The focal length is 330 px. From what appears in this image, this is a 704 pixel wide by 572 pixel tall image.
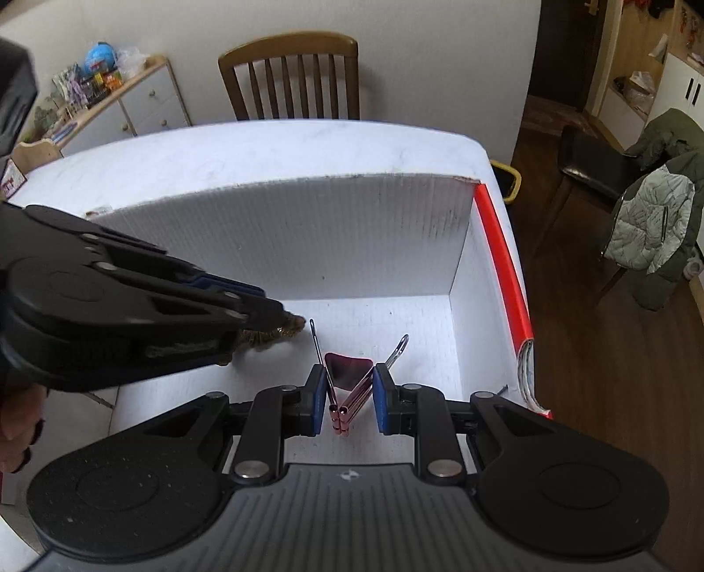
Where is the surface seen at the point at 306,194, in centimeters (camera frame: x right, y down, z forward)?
(-2.3, -5.4, 17.2)

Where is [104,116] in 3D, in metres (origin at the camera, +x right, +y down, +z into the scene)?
(-0.740, -0.537, 0.678)

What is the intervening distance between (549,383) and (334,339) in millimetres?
1013

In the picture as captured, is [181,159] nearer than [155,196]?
No

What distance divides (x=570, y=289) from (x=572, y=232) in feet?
1.129

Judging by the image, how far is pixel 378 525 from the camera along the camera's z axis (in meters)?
0.043

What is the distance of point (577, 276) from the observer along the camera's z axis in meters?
1.141

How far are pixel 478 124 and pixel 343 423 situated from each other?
115.6 centimetres

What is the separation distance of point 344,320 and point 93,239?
0.565 ft

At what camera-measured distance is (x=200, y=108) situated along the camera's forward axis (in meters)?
1.061

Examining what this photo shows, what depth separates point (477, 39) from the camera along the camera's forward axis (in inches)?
28.43

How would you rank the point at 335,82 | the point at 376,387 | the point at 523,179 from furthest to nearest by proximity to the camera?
the point at 523,179 → the point at 335,82 → the point at 376,387

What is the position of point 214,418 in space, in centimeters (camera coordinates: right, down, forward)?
(-3.4, 3.2, 7.5)

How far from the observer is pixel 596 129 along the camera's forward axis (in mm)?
1781

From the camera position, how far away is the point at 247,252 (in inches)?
8.22

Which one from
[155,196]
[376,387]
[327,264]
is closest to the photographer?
[376,387]

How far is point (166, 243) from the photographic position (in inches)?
7.79

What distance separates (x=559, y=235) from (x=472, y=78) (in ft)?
2.693

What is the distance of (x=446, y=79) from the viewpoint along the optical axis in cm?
86.8

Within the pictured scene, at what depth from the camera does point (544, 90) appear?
1.897m

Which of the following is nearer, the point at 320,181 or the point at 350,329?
the point at 320,181

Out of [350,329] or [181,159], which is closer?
[350,329]

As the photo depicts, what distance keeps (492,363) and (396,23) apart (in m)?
1.035
